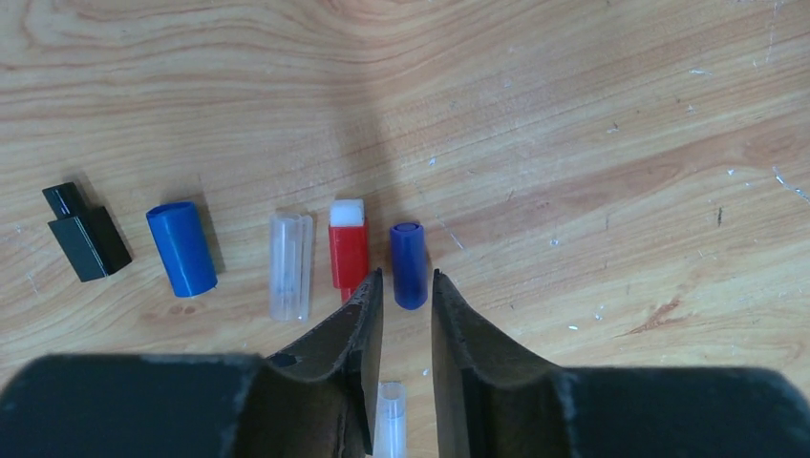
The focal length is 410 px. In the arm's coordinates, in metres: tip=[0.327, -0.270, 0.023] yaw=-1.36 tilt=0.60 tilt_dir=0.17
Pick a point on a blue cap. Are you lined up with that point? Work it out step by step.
Blue cap: at (173, 218)
Spot straight below the gripper: (408, 280)
Offset right in the picture ≈ -0.078 m
Offset up in the picture ≈ 0.024 m
Picture right, in the arm's axes = (cos(yaw), sin(yaw)) = (cos(-1.36), sin(-1.36)) = (0.209, -0.978)
Picture up, in the arm's axes = (-sin(yaw), cos(yaw)) = (0.978, 0.209)
Move = offset right × picture right + offset up × picture up = -0.078 × (0.209, -0.978) + 0.024 × (0.978, 0.209) = (0.007, 0.081) m
Goal = tip + move = (0.327, -0.270) + (0.007, 0.081) = (0.334, -0.189) m
Distance to move = √(0.007² + 0.081²) = 0.081 m
Lined up (within 0.02 m)? 0.081 ≥ 0.02, so no
